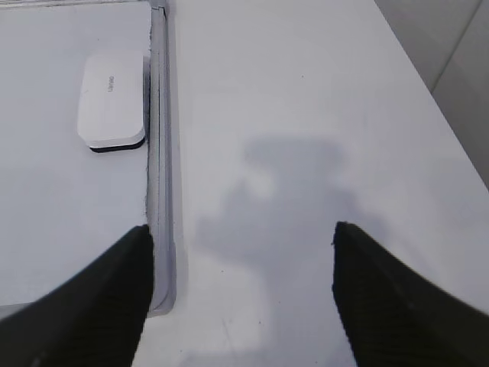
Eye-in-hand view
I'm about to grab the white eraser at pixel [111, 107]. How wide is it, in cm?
~6.3 cm
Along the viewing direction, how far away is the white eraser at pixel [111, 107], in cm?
~37.4 cm
